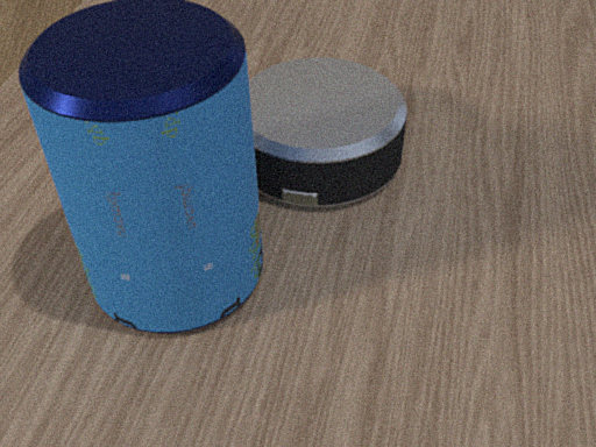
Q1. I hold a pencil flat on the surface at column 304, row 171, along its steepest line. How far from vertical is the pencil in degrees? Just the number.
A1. 0

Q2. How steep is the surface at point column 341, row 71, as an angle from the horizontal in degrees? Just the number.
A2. 0

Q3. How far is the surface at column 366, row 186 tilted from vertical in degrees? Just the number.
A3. 0

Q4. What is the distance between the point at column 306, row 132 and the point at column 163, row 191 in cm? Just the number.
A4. 10.7

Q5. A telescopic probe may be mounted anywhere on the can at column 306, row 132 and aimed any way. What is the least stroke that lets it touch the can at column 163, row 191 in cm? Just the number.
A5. 2.0

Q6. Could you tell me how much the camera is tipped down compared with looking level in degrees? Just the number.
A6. 44

